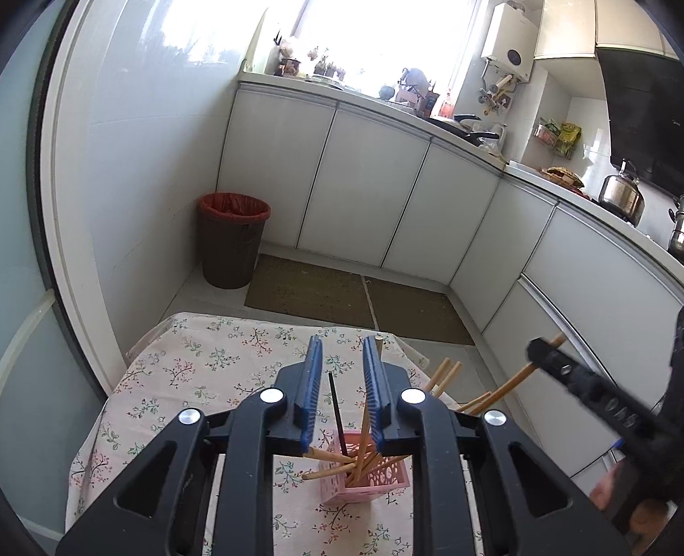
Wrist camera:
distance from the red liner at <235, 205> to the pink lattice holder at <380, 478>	0.99 m
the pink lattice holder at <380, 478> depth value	0.26 m
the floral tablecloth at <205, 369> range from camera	0.37 m
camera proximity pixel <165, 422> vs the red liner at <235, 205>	pixel <165, 422>
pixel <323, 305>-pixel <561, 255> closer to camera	pixel <561, 255>
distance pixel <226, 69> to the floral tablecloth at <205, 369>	0.86 m
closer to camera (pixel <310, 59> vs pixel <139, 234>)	pixel <139, 234>
